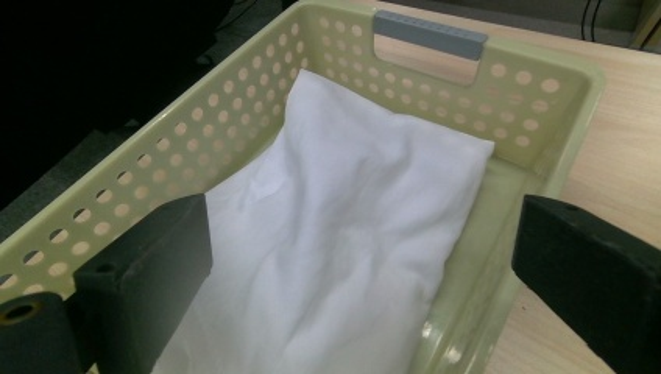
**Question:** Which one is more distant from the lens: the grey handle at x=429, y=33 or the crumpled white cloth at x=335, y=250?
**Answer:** The grey handle.

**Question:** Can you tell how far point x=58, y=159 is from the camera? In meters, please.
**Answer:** 1.134 meters.

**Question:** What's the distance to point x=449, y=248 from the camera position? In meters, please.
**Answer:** 0.208 meters.

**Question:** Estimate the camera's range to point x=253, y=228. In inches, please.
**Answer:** 8.6 inches.

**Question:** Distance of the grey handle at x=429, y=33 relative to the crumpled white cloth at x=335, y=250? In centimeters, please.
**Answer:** 15.4 centimeters.

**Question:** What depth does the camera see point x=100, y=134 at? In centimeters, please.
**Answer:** 127.1 centimeters.

